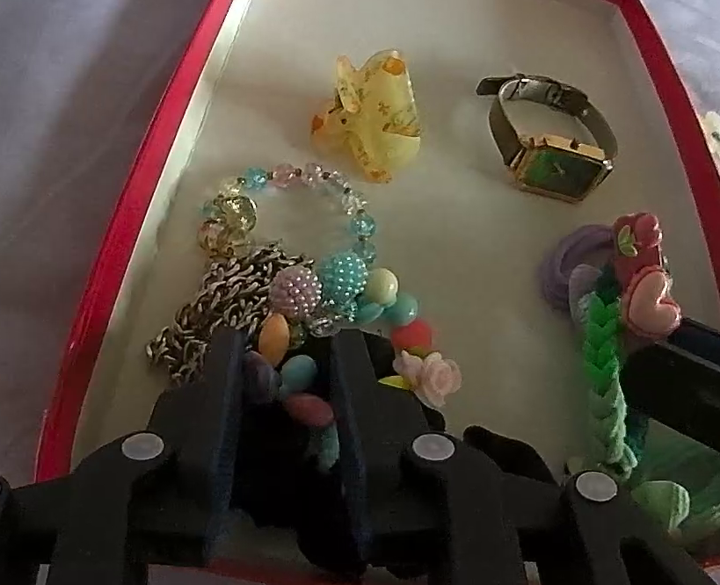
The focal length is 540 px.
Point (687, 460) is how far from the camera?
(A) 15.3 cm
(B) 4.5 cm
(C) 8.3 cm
(A) 15.3 cm
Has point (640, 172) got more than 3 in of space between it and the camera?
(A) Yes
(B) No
(A) Yes
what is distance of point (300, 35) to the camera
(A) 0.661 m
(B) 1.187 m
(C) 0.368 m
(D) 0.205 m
(D) 0.205 m
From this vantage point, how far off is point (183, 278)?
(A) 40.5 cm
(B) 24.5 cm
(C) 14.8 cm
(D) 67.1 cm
(C) 14.8 cm
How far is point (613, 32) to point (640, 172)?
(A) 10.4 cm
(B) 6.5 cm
(A) 10.4 cm
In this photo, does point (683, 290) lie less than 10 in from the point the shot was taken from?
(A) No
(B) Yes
(B) Yes
